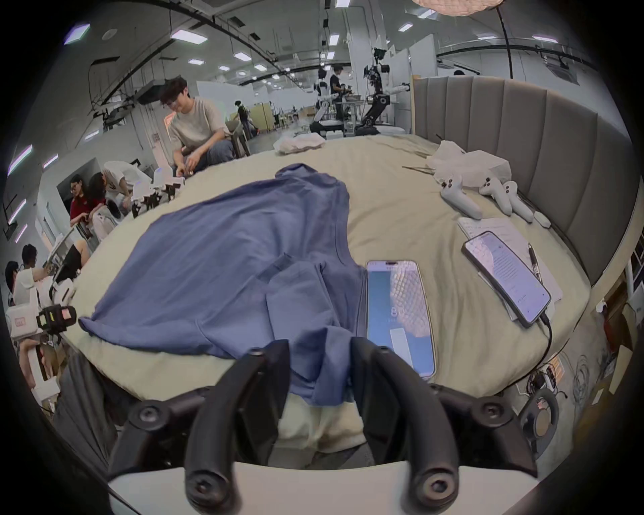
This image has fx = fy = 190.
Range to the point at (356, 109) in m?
3.294

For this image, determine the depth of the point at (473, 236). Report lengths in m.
0.263

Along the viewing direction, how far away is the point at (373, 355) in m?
0.084

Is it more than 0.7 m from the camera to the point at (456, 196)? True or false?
false

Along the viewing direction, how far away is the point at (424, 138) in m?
0.782

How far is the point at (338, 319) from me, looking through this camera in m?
0.194

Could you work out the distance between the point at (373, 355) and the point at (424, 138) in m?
1.098

